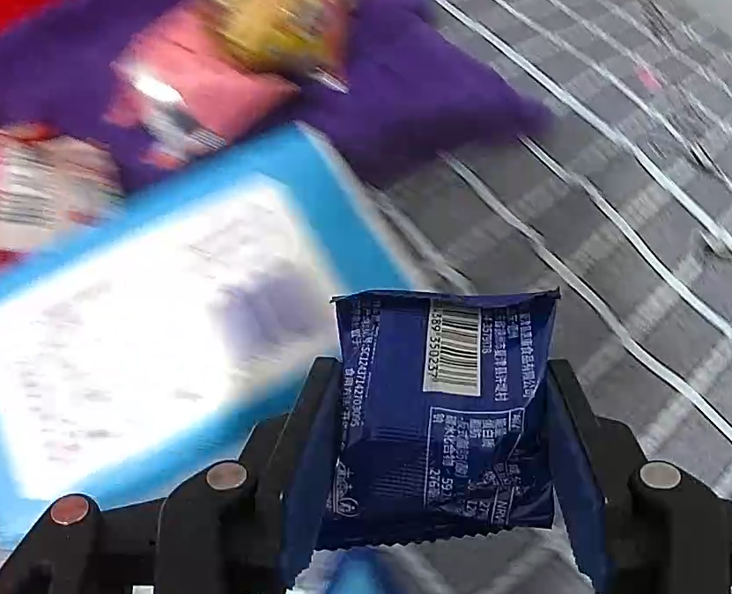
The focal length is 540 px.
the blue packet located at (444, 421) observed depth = 4.4 inches
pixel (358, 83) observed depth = 10.8 inches
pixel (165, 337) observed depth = 5.9 inches
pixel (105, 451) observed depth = 5.3 inches
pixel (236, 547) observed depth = 2.9 inches
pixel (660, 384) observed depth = 7.9 inches
